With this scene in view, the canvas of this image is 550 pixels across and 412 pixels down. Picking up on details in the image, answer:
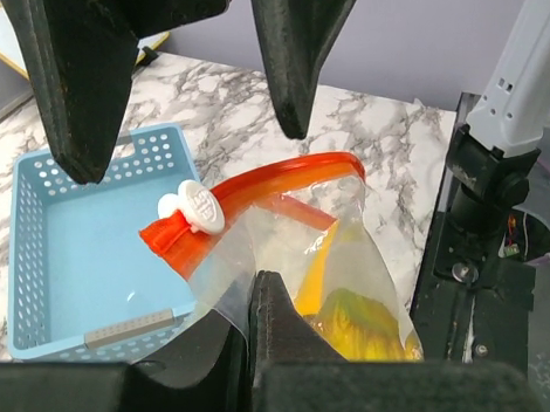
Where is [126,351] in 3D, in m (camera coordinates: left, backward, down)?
(0.136, -0.415, 0.134)

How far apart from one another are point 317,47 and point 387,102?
70.4cm

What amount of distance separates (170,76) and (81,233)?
1.278 feet

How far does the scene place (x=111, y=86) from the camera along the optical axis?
14.5 centimetres

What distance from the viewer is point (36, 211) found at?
0.580 m

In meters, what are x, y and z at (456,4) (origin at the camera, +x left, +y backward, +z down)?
(-0.277, -0.703, -0.307)

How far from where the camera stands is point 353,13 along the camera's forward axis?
77.4cm

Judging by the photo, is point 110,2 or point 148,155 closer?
point 110,2

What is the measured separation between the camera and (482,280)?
529 mm

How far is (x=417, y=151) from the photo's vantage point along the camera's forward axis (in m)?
0.702

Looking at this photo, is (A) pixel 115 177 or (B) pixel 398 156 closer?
(A) pixel 115 177

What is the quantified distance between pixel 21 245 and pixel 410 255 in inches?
17.62

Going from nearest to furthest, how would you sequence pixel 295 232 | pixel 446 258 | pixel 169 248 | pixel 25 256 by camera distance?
pixel 169 248
pixel 295 232
pixel 25 256
pixel 446 258

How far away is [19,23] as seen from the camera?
0.401 feet

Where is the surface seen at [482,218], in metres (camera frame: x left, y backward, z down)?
(-0.248, -0.543, 0.015)

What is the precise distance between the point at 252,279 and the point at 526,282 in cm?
50.7

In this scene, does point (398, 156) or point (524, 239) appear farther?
point (398, 156)

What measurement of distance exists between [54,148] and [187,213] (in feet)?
0.134

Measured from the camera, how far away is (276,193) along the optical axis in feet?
0.518

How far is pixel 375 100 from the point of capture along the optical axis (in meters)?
0.800

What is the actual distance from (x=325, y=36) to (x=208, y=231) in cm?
6.4

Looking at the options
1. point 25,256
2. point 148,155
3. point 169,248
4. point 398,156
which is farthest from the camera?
point 398,156

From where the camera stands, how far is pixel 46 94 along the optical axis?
12.0 centimetres
